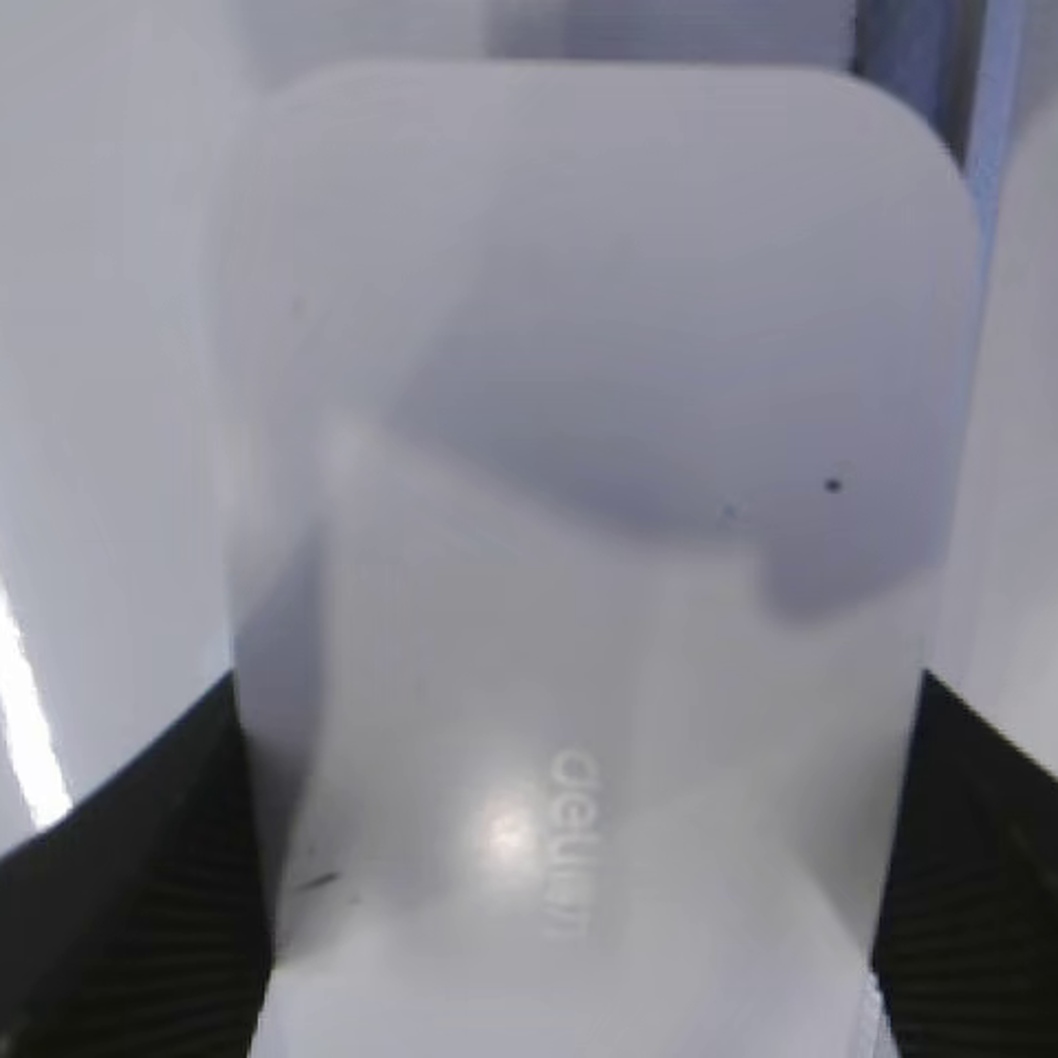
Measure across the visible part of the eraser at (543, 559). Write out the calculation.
Physical size ≈ 5.9 cm
Edge pixels: (232, 559), (937, 559)
Size in pixels = 937 − 232 = 705 px
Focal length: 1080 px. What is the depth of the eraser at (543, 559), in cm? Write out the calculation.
Distance from the camera = focal length × physical size ÷ size in pixels = 1080 × 5.9 ÷ 705 = 9.0 cm
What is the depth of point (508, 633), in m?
0.09
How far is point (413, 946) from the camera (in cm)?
10.3
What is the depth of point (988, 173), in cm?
13.5
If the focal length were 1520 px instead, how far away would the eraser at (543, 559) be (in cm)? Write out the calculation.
Distance from the camera = focal length × physical size ÷ size in pixels = 1520 × 5.9 ÷ 705 = 12.7 cm
